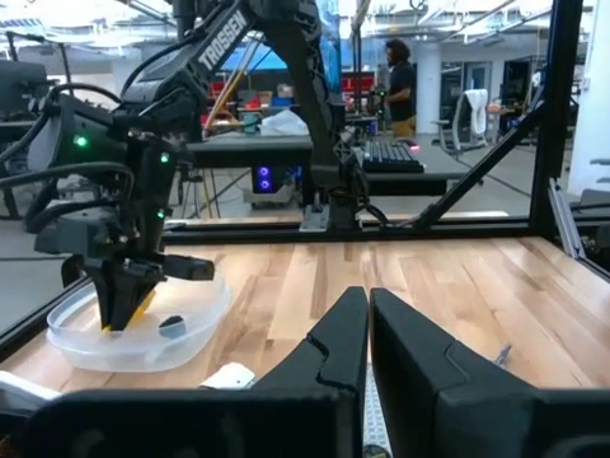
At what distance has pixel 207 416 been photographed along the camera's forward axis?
0.036m

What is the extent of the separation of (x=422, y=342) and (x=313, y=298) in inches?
14.73

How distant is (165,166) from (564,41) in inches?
21.77

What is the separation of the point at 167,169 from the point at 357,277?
23.8 centimetres

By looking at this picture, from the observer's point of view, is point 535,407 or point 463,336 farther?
point 463,336

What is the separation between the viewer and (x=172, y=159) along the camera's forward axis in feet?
1.233

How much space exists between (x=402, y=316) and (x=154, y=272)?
0.333 m

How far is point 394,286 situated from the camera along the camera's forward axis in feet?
1.481

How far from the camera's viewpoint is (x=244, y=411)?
0.116 feet

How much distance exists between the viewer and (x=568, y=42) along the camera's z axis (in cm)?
54.6

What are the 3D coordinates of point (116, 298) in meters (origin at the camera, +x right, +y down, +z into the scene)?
(-0.167, 0.061, 0.373)

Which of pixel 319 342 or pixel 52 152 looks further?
pixel 52 152

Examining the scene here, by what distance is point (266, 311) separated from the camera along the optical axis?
0.427 m

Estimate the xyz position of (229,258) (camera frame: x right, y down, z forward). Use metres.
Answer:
(-0.100, 0.040, 0.554)

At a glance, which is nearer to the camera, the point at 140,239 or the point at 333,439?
the point at 333,439

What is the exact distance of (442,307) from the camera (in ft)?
1.332

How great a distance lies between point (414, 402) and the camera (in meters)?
0.065
